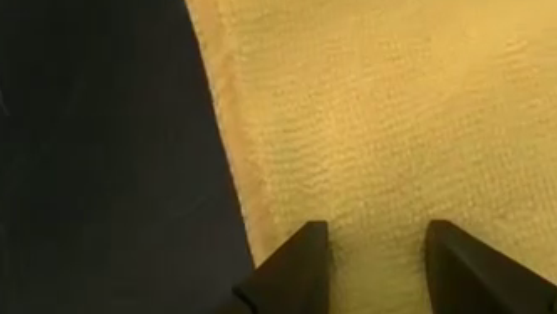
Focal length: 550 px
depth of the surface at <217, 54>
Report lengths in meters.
0.123 m

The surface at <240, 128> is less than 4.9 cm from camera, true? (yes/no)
no

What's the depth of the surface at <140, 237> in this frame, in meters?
0.121 m

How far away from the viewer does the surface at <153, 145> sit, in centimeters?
12.6 cm

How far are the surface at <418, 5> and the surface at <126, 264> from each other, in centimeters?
8.5 cm

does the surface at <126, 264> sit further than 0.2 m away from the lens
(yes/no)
no

